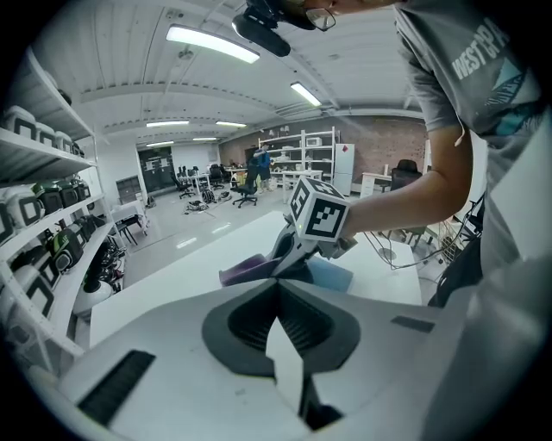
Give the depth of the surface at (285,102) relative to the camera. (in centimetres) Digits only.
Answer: 328.6
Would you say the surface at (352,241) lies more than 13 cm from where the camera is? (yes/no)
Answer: Yes.
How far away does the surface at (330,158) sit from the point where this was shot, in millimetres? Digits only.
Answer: 3838
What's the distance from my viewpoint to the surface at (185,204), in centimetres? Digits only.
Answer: 363.2
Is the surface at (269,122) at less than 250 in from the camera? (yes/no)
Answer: Yes.
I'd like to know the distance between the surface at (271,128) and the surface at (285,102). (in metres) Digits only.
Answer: 1.443
